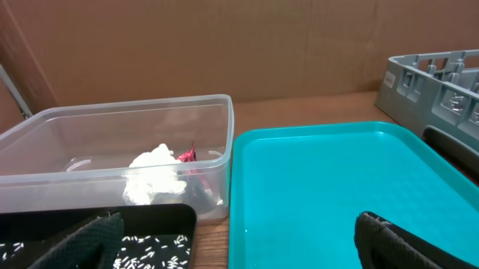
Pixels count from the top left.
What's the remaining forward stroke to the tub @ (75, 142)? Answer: approx. 30.8 cm
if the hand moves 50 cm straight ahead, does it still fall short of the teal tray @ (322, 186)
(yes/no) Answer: no
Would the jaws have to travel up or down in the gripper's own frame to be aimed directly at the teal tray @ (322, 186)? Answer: down
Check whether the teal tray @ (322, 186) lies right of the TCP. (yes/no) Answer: yes
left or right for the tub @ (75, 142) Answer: left
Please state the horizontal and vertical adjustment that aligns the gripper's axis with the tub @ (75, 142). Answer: left 29.4 cm and down 12.8 cm
